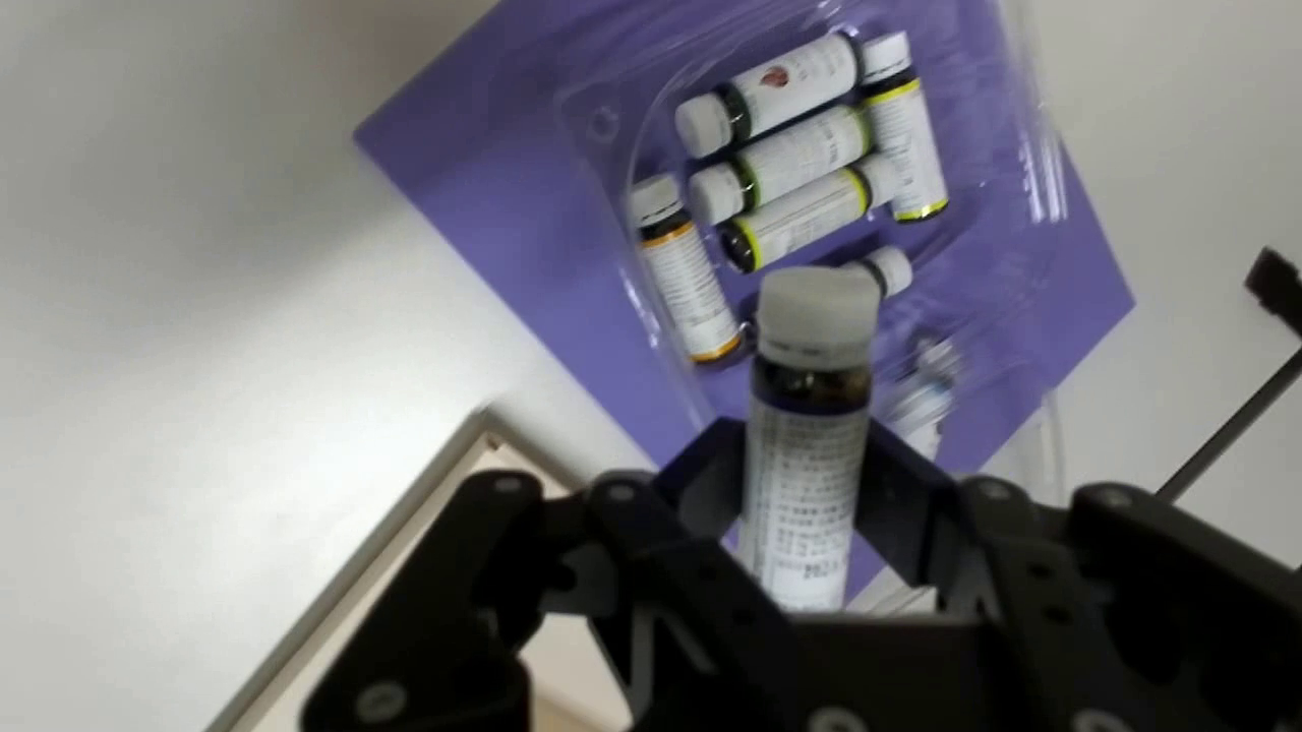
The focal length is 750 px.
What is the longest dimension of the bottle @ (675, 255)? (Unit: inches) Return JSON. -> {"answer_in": 3.2}
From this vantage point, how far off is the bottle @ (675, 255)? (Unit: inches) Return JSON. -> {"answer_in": 11.9}
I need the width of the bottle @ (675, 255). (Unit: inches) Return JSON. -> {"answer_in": 0.9}
